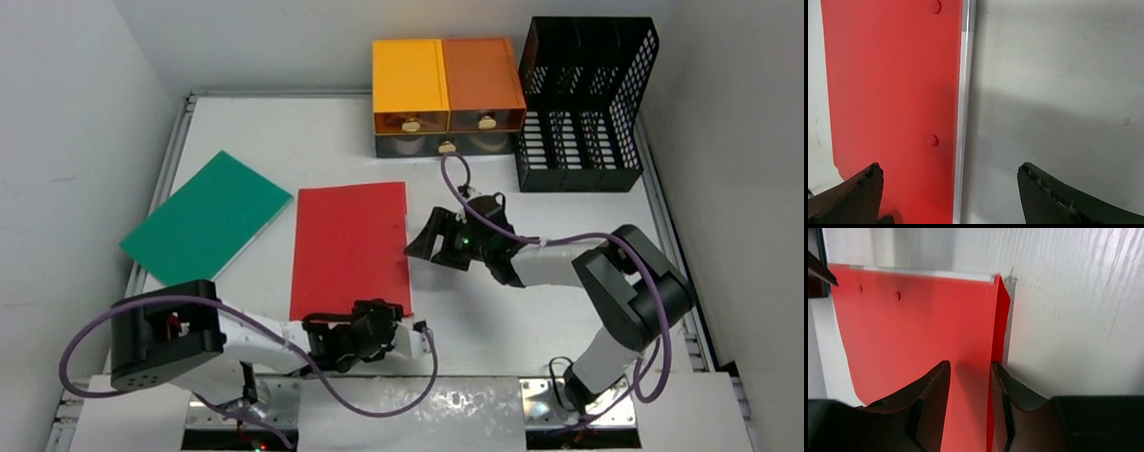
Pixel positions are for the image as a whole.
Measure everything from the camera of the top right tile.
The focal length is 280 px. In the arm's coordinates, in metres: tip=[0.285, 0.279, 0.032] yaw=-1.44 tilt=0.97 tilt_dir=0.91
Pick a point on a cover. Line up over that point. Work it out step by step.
Cover: pixel (894, 60)
Where the gripper would land: (997, 151)
Gap right in the picture: about -0.092 m
Gap up in the picture: about 0.059 m
Picture right, in the arm's axes = (cos(yaw), sin(yaw)) = (cos(-1.44), sin(-1.44)) = (0.130, -0.991)
Picture up, in the arm's axes = (-sin(yaw), cos(yaw)) = (0.991, 0.130)
Move = gap right * picture right + gap up * picture up = -0.092 * (0.130, -0.991) + 0.059 * (0.991, 0.130) = (0.047, 0.099) m
New position = tip + move = (0.285, 0.279) + (0.047, 0.099) = (0.332, 0.378) m
Distance to move = sqrt(0.047^2 + 0.099^2) = 0.110 m
Lined up to begin with (within 0.02 m)? 0.110 >= 0.02, so no
